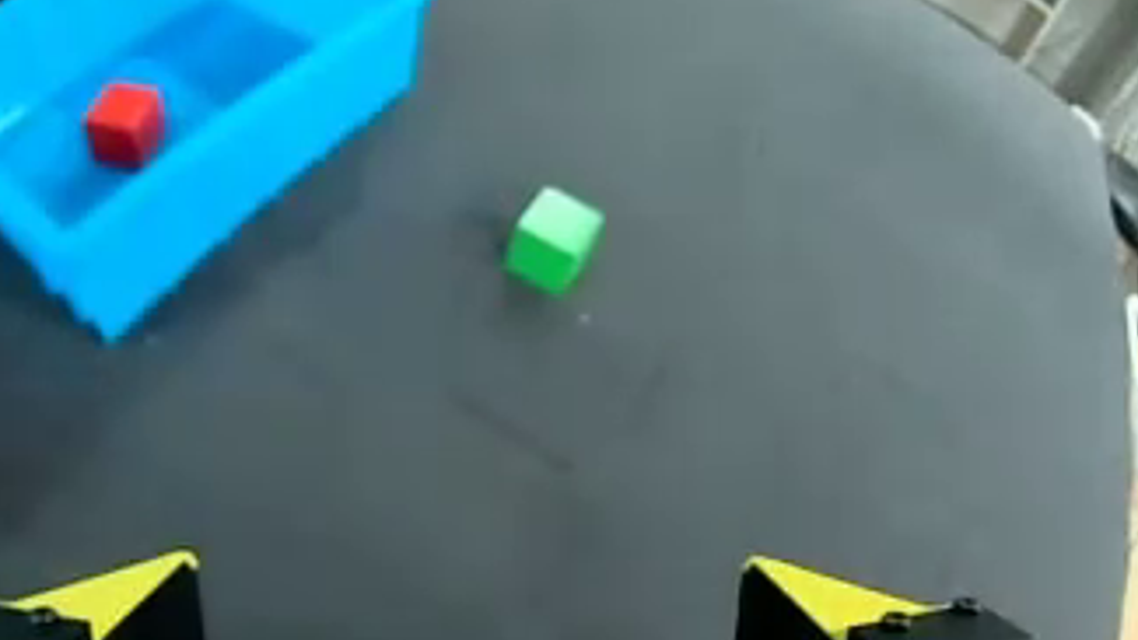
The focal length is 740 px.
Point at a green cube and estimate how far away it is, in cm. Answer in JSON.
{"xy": [551, 246], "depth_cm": 31.7}
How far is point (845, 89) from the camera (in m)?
0.49
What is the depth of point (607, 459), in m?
0.29
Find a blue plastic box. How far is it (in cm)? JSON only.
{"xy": [278, 33], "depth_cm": 41.2}
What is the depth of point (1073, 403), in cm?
35.4
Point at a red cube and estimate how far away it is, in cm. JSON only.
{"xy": [124, 120], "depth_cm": 31.6}
